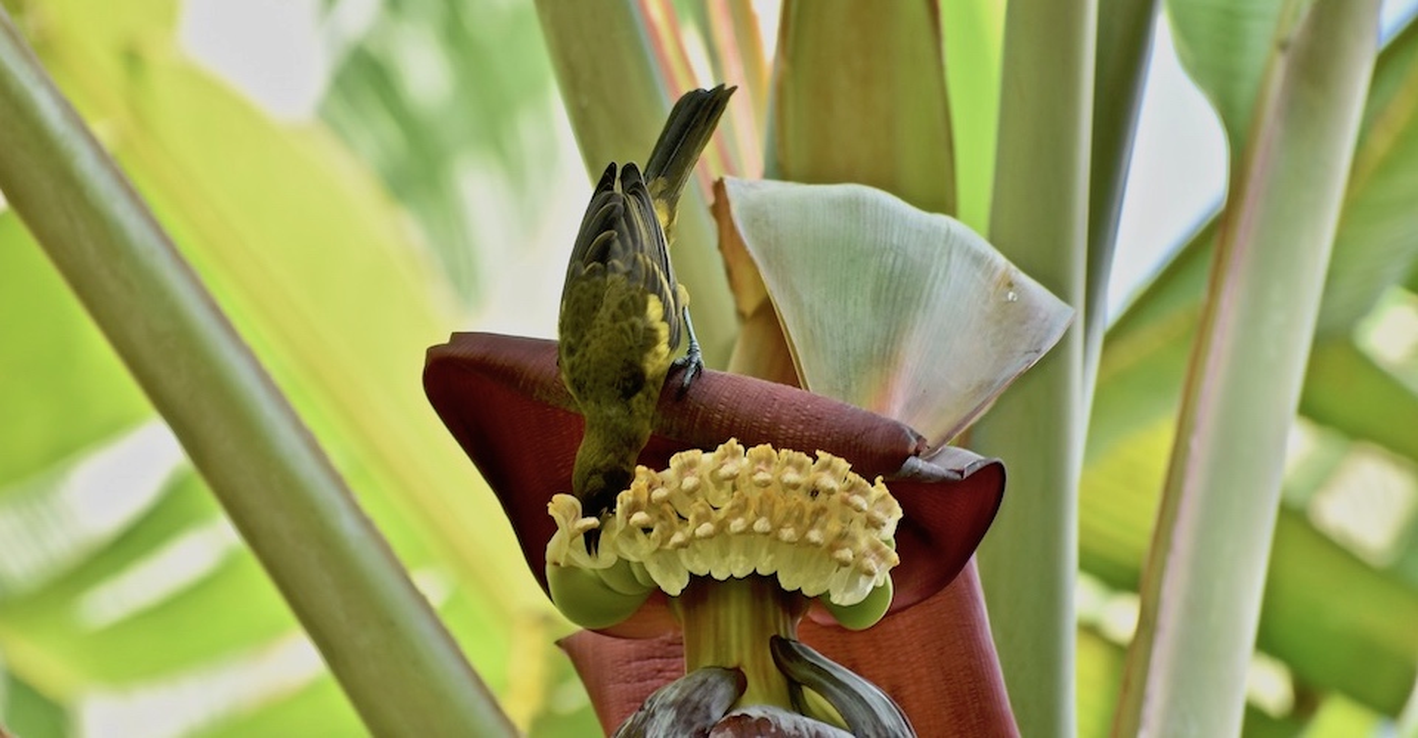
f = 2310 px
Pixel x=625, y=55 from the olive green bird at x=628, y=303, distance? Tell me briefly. Somewhere around 101 mm.
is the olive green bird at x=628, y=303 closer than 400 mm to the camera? no
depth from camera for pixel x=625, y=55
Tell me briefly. Roughly 695 mm from the viewpoint.
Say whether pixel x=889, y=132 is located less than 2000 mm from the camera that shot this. yes
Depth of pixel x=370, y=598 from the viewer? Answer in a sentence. It's about 622 mm away.
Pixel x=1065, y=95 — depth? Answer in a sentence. That's 675 mm.
